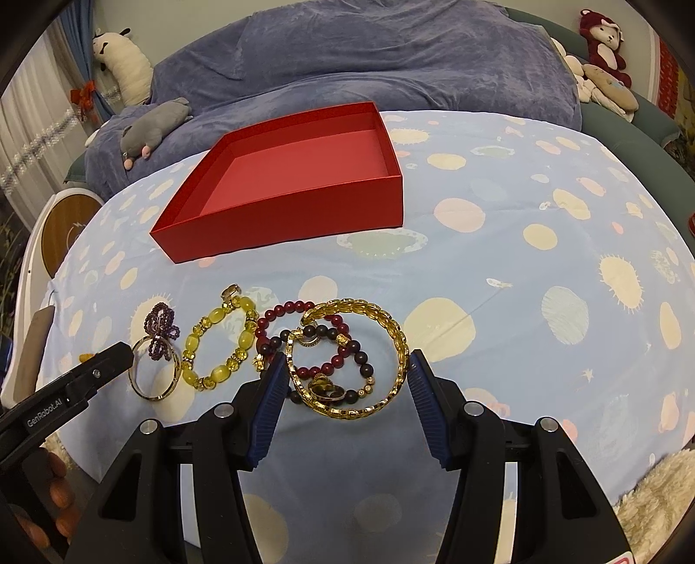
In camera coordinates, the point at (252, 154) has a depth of 37.5cm.
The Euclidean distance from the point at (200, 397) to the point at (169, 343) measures 6.4cm.
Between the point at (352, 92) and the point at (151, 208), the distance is 72.7cm.
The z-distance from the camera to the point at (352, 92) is 72.0cm.
